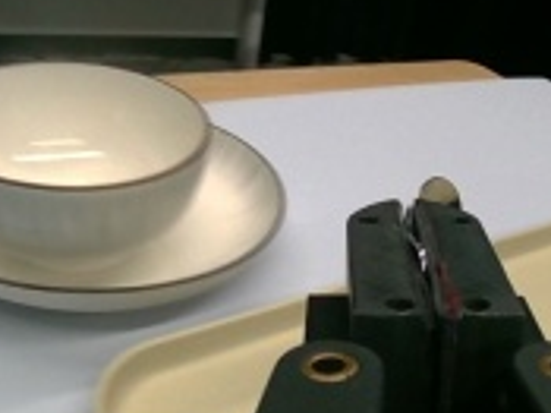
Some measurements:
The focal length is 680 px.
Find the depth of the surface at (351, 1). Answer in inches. I'd say 87.9in.
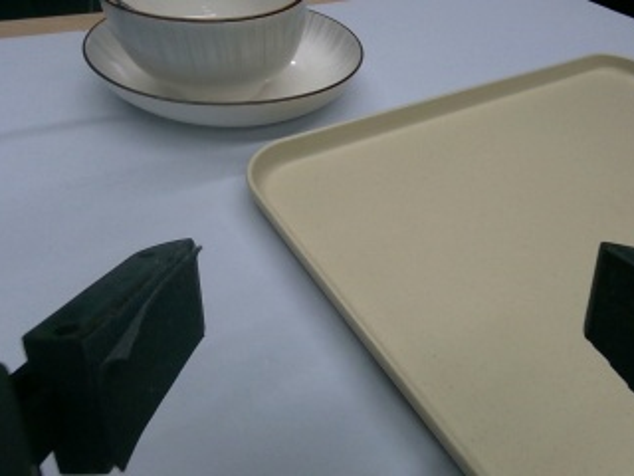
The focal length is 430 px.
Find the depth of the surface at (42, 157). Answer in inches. I'd say 9.7in.
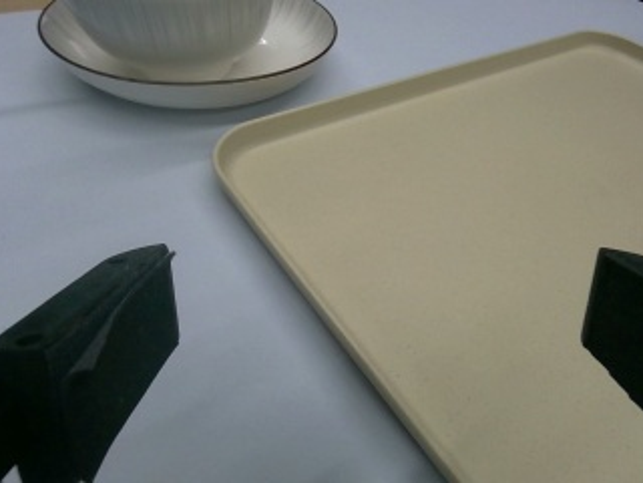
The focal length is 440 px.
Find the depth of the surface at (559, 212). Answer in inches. I'd say 8.8in.
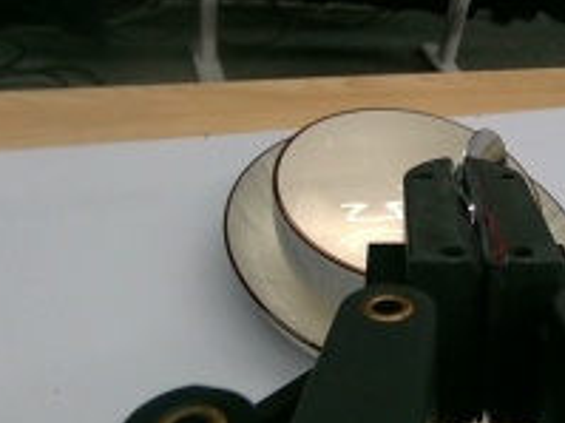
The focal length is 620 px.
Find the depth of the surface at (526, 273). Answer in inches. I'd say 2.9in.
